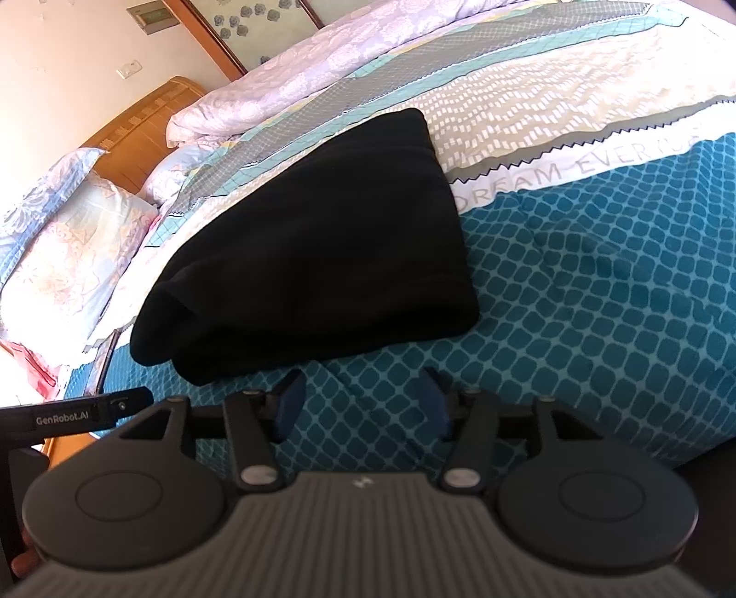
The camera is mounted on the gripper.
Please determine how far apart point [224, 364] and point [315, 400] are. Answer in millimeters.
approximately 81 mm
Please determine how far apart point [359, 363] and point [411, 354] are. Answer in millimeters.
approximately 30 mm
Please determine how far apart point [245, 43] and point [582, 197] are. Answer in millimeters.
approximately 2477 mm
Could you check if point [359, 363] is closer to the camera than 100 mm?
nope
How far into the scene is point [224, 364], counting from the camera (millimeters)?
approximately 219 mm
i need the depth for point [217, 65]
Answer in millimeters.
approximately 1844 mm
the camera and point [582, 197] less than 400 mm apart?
yep
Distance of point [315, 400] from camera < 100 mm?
nope
